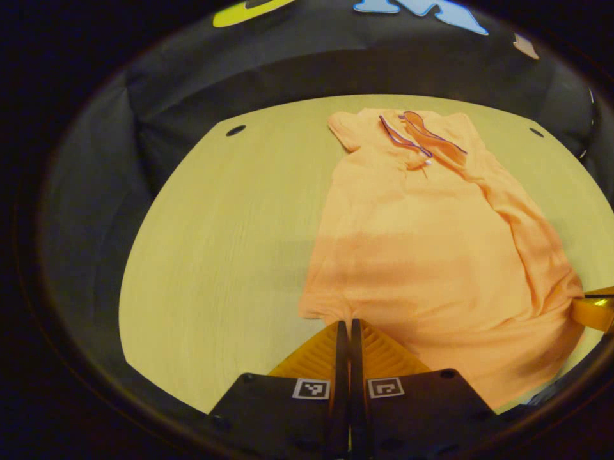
Looking through the camera, the orange fabric shirt at 436,255 is about sixteen centimetres away.
Straight-line distance, the light wooden tabletop at 225,243 to the orange fabric shirt at 436,255: twenty-three centimetres.
Between the surface at 302,377 and the light wooden tabletop at 225,243, the nearer to the camera turns out to be the surface at 302,377.
Of the surface at 478,210 and the surface at 510,169, the more distant from the viewpoint is the surface at 510,169.
Out of the surface at 398,98 and the surface at 366,197, closest to the camera is the surface at 366,197.
A straight line from the surface at 416,191 to the surface at 366,197 would be six centimetres long.
Seen from the camera, the surface at 293,258 lies at a depth of twenty centimetres.
The surface at 416,191 is at a depth of twenty centimetres.
